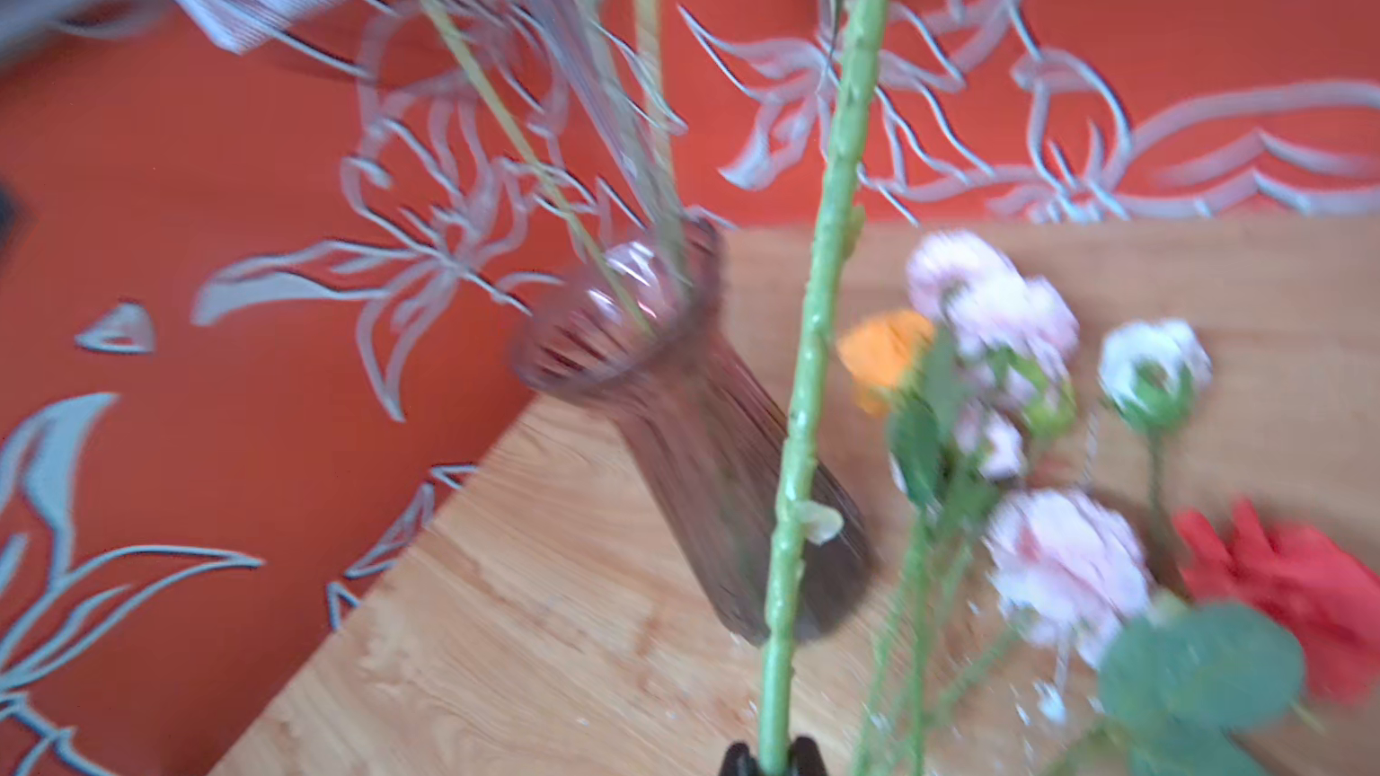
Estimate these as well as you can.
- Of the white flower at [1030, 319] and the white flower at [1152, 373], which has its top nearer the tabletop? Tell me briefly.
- It's the white flower at [1152, 373].
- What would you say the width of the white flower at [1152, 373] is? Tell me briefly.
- Close to 59 mm.
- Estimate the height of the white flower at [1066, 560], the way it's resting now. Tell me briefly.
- I'd say 54 mm.
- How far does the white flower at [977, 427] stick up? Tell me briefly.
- It's 52 mm tall.
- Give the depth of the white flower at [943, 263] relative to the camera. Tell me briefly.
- I'd estimate 400 mm.
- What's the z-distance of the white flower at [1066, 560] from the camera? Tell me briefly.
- That's 278 mm.
